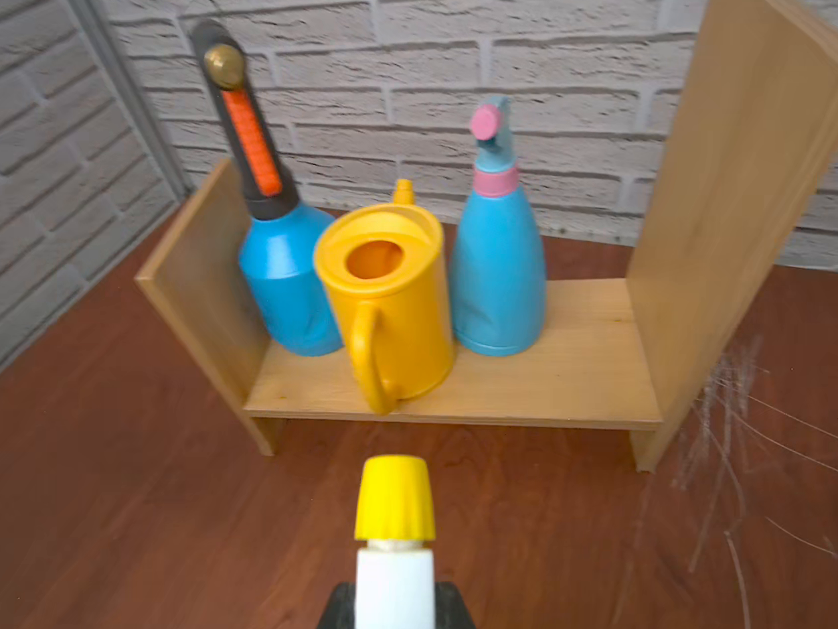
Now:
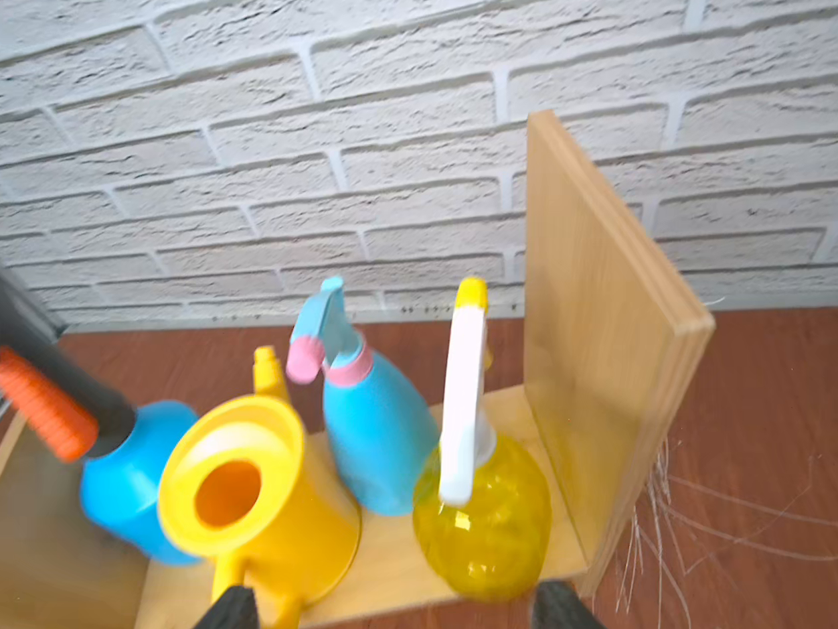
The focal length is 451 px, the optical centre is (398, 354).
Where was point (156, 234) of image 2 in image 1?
[298, 106]
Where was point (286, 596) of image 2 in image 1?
[389, 380]
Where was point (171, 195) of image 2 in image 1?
[323, 67]
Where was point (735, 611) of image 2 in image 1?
[791, 511]
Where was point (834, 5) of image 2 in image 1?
out of view
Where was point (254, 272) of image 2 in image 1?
[379, 158]
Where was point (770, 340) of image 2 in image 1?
out of view
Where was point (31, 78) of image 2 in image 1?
out of view
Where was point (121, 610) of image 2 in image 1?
[246, 370]
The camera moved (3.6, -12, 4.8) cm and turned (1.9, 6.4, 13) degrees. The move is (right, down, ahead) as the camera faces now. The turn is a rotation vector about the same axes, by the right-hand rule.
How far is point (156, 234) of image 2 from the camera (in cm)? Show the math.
Match in image 1: (298, 106)
Lens distortion: small, but non-square pixels can throw off triangulation
Depth: about 57.6 cm
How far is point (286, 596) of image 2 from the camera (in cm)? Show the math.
Match in image 1: (389, 380)
Lens distortion: small, but non-square pixels can throw off triangulation
Depth: about 30.3 cm
